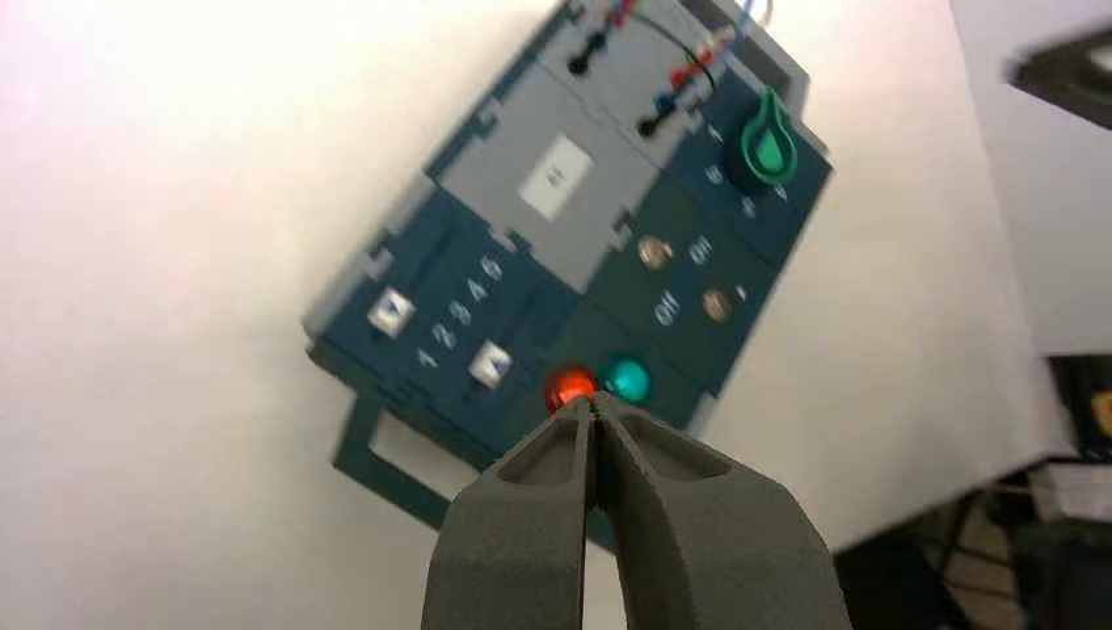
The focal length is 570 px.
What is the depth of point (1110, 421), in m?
0.576
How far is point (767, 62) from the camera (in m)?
0.403
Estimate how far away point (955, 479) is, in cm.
53.7
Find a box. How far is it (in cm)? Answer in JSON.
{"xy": [434, 302], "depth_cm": 29.5}
